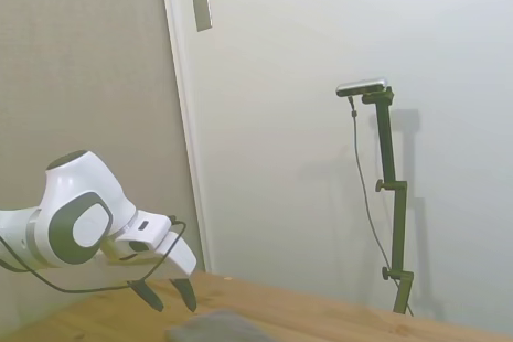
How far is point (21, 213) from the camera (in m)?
0.639
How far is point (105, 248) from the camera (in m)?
0.700
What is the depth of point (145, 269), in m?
0.748
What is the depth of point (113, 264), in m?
0.776
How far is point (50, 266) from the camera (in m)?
0.620
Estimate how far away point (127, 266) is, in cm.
76.2
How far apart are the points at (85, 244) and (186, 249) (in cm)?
17.6
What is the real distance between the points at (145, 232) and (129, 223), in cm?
3.1
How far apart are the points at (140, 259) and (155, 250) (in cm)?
6.4
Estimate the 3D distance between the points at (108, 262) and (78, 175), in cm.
20.8
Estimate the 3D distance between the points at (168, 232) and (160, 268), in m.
0.067
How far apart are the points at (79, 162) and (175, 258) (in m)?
0.208
